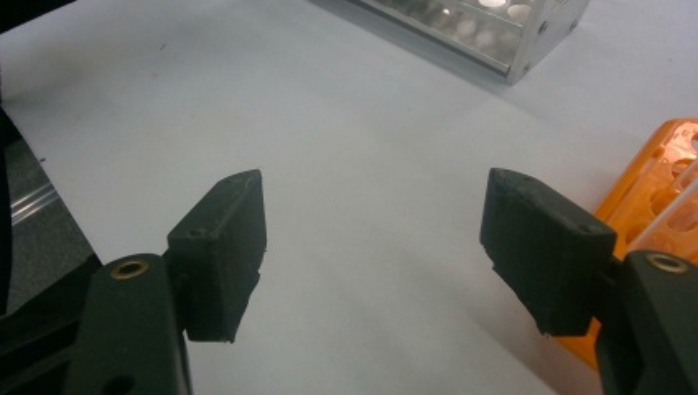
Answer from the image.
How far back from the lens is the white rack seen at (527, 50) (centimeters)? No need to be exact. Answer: Around 24 cm.
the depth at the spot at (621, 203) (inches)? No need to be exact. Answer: Around 6 in.
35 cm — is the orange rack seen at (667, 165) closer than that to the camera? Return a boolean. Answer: True
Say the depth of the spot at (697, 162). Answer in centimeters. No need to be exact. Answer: Around 16 cm.
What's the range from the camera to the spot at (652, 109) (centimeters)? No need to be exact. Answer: Around 24 cm.
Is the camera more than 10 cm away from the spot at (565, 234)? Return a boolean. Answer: False
